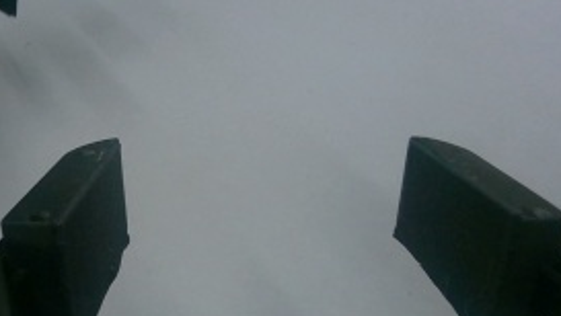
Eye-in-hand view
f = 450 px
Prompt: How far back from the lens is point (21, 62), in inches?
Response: Depth: 14.8 in.

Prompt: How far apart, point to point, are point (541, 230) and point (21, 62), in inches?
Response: My estimate is 16.4 in.

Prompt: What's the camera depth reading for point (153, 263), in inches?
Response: I'd estimate 9.2 in.

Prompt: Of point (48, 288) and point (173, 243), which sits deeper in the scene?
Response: It would be point (173, 243).

